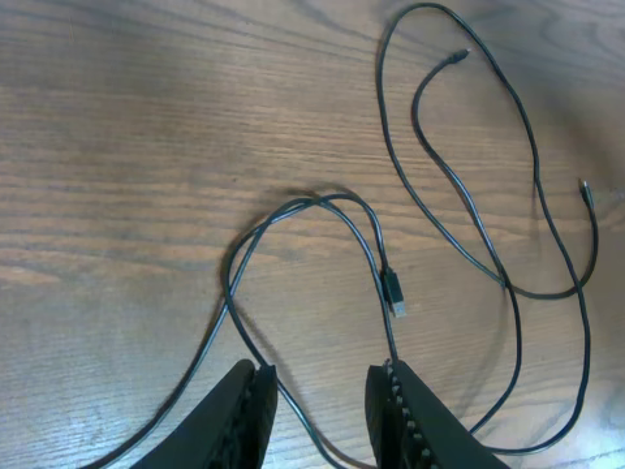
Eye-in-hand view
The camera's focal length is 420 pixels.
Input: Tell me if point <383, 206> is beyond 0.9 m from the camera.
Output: no
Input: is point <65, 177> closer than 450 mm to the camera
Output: yes
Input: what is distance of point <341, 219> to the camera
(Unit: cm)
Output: 38.3 cm
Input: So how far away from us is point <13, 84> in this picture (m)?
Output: 0.306 m
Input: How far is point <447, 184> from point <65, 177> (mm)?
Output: 341 mm
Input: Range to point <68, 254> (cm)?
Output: 30.2 cm
